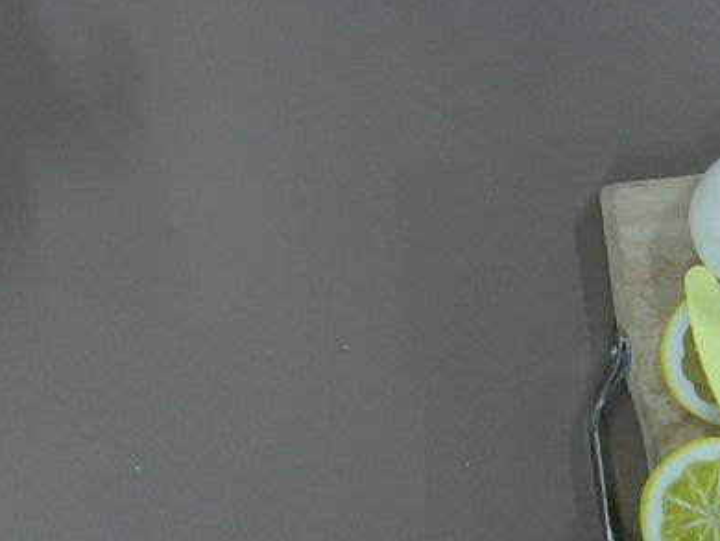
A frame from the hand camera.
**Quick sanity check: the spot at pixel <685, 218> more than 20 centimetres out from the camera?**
yes

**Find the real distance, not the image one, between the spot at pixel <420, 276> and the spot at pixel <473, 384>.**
5.0 centimetres

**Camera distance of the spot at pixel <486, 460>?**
36.6 centimetres

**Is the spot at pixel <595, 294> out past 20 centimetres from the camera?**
yes

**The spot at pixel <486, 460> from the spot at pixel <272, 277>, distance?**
11.6 centimetres

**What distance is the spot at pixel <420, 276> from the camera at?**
36.4 centimetres

